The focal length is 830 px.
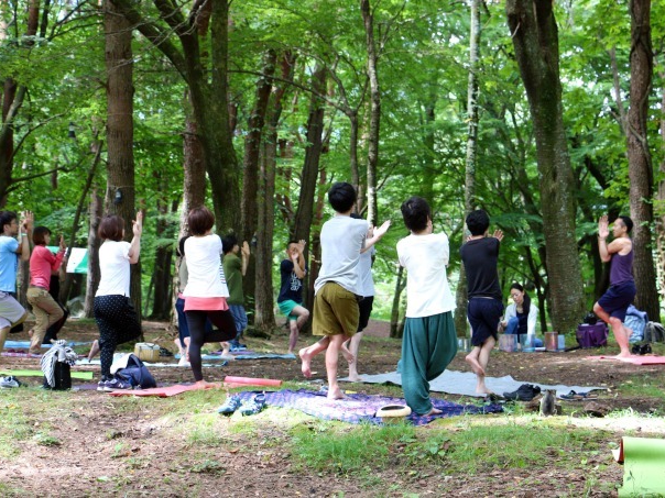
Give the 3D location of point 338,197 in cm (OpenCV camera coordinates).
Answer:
(5, -44, 701)

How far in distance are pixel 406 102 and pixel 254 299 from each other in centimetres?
659

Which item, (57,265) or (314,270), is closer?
(57,265)

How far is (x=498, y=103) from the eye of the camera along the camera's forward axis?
2184 centimetres

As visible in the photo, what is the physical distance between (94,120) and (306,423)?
15.3 metres

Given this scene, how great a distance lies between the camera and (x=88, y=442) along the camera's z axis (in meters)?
6.16

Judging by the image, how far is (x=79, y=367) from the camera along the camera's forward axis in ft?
34.2

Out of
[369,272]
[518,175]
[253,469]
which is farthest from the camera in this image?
[518,175]

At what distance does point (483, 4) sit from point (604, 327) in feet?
40.8

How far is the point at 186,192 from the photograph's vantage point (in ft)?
49.4

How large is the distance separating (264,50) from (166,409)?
410 inches

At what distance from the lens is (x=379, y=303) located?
58.3m

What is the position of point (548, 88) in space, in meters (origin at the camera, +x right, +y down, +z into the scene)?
(3.79, -2.81, 14.42)

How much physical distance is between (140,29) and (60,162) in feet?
55.0

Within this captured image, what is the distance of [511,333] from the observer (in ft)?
47.9

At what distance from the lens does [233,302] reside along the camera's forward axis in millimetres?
12451

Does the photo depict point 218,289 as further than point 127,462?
Yes

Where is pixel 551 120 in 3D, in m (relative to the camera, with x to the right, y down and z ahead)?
(3.82, -2.25, 14.41)

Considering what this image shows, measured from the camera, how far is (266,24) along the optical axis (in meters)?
16.3

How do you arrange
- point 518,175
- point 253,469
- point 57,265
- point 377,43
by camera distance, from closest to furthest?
point 253,469 < point 57,265 < point 377,43 < point 518,175

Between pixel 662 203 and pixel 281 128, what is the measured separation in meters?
9.37

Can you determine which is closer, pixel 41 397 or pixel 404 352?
pixel 404 352

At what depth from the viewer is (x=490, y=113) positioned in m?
24.2
